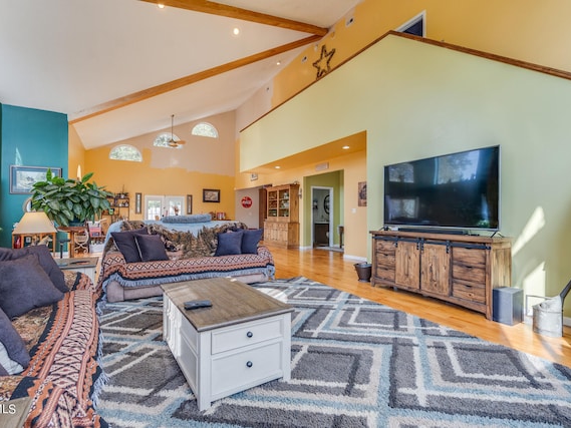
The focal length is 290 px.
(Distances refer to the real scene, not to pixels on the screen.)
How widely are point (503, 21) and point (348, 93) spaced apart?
2112 millimetres

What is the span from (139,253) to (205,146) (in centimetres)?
811

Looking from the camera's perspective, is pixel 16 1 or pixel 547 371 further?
pixel 16 1

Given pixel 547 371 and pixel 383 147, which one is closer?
pixel 547 371

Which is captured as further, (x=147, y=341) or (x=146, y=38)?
(x=146, y=38)

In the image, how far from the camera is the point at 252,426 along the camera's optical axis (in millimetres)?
1420

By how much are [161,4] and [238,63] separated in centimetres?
267

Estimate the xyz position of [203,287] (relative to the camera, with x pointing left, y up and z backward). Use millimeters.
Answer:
(652, -579, -2325)

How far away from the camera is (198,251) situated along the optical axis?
4.23 meters

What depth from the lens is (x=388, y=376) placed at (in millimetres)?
1857

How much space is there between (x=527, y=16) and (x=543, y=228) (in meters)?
2.33

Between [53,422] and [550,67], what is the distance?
14.6ft

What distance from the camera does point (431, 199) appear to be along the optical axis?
140 inches

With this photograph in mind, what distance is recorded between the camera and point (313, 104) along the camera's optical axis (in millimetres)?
5779

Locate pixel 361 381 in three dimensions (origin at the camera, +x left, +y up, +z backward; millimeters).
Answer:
(-466, -1026, -1804)

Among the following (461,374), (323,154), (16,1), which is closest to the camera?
(461,374)

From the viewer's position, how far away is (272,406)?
156 cm

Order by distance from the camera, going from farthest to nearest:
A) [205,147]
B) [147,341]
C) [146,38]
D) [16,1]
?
[205,147] → [146,38] → [16,1] → [147,341]

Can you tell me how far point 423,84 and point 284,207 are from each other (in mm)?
5484

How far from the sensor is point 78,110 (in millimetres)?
5990

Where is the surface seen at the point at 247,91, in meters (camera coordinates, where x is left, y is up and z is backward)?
(1.26, 4.02, -9.66)

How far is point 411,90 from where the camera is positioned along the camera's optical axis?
3.94 m

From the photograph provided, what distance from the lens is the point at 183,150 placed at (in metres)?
10.6
